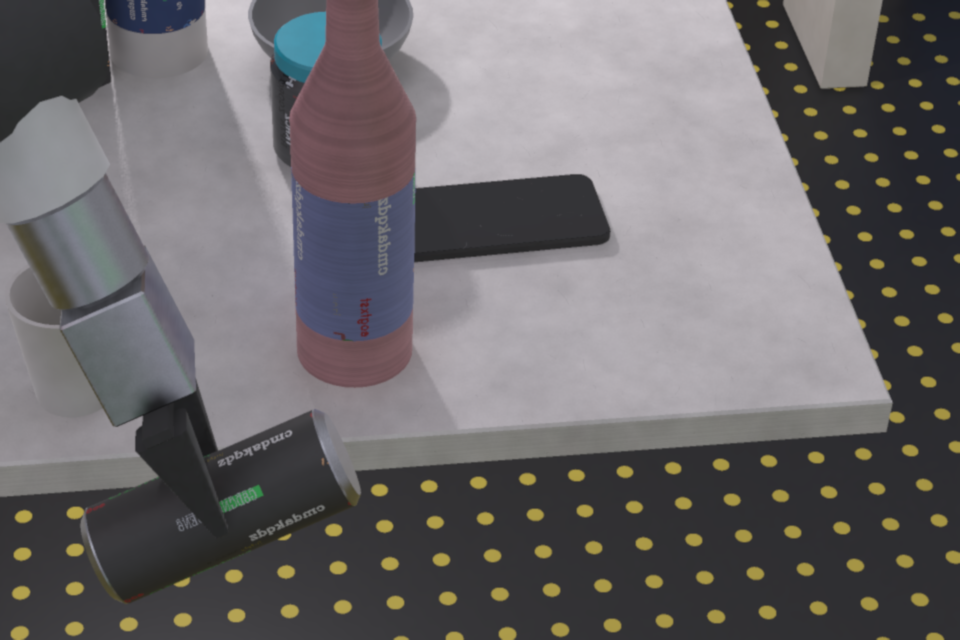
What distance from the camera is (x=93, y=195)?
98.4 centimetres

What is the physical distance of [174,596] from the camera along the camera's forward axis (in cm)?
229.0

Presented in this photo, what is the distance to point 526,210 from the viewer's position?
59.18 inches

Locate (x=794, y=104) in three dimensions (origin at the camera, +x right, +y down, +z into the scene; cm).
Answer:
(44.8, -30.7, 302.9)

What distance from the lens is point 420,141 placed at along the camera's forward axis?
1.57 m

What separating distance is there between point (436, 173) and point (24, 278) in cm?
34.8

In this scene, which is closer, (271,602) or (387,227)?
(387,227)

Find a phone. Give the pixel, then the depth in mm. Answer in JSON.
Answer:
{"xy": [507, 217], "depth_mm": 1496}

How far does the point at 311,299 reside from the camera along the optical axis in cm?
133.4

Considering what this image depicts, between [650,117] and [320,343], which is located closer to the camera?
[320,343]

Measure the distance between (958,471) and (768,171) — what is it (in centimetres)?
101.8

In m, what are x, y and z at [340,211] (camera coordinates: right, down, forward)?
(-0.084, -0.065, 1.276)

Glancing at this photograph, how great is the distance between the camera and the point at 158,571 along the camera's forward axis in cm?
105.5

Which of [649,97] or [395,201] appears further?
[649,97]

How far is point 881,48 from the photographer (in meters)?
3.15

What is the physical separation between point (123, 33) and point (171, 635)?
2.780 feet

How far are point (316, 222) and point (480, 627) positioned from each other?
1060 mm

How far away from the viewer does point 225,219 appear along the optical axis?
1497 mm
